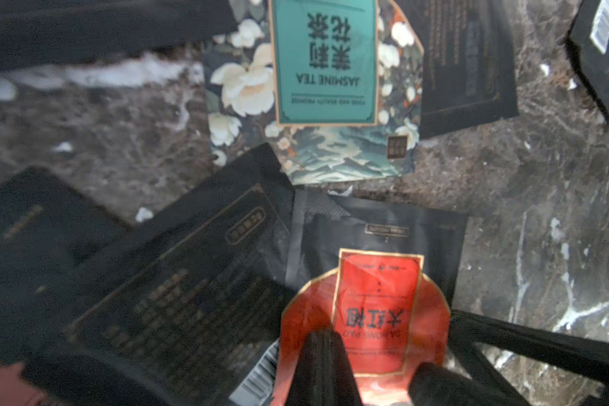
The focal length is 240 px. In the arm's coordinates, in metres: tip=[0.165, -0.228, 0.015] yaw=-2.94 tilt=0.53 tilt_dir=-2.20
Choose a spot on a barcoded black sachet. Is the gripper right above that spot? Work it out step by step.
Barcoded black sachet: at (154, 351)
Spot straight below the gripper: (324, 336)
Error right in the image ~ -0.056 m
Error up in the image ~ 0.014 m, ignoring height (the point only appears below the landing spot because of the viewpoint)
Image right, in the arm's axes = (cos(yaw), sin(yaw)) = (cos(-2.94), sin(-2.94)) = (-0.980, -0.200)
Image up, in the arm's axes = (-sin(yaw), cos(yaw)) = (0.200, -0.980)
Move = error right * image right + error up * image up = -0.056 * (-0.980, -0.200) + 0.014 * (0.200, -0.980) = (0.058, -0.003) m
New position = tip + move = (0.165, -0.228) + (0.058, -0.003) = (0.223, -0.231) m
Length of the move = sqrt(0.058**2 + (-0.003)**2) = 0.058 m
Lined up (within 0.02 m)? 0.058 >= 0.02, so no
